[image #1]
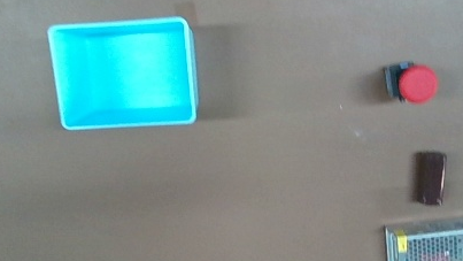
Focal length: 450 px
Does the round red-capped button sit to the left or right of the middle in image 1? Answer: right
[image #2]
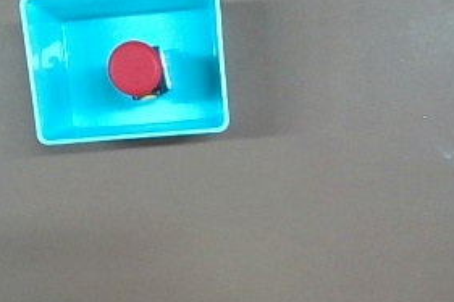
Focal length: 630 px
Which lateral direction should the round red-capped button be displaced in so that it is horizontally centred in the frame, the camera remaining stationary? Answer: right
